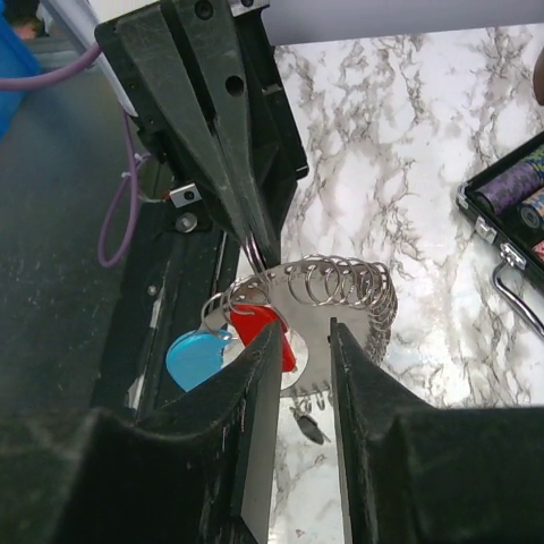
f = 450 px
With a tolerance of 0.05 m, is the gripper pointed at the red key? Reply YES or NO. Answer: YES
Compute the distance along the gripper's forward axis from the finger tips to the red key. Use a full sentence. Answer: Counting only the direction the gripper points, the red key is ahead of the jaw tips by 0.024 m.
